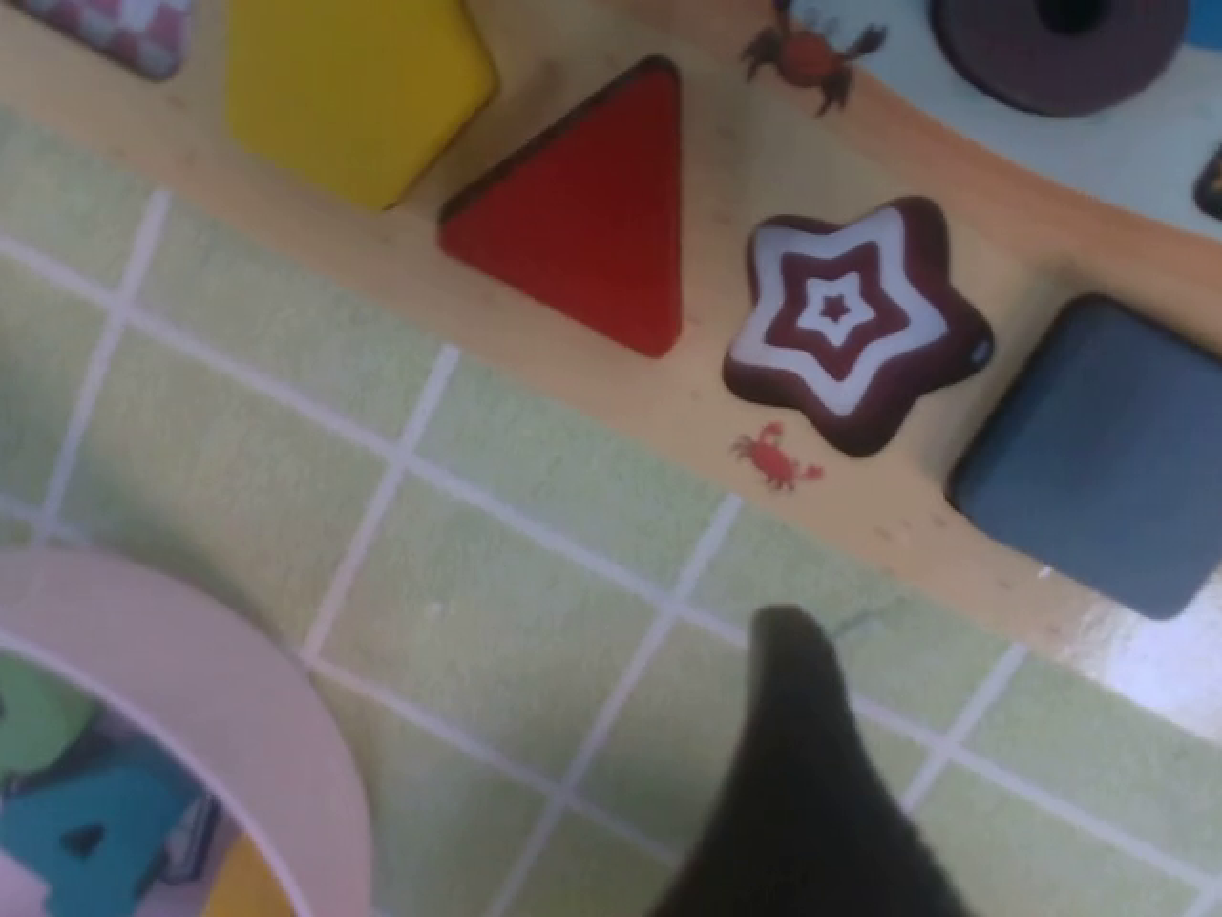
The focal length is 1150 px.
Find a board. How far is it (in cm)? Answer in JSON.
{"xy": [726, 153], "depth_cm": 16.2}
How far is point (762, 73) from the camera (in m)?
0.158
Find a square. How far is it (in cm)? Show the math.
Pixel: (1108, 459)
Edges: (1057, 570), (1180, 337)
Apparent span = √((1180 - 1057)² + (570 - 337)²) = 263 px
True span ≈ 3.5 cm
Depth = focal length × true span / apparent span = 1150 × 3.5 / 263 = 15.3 cm
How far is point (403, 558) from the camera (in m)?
0.193
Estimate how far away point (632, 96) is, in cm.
15.4
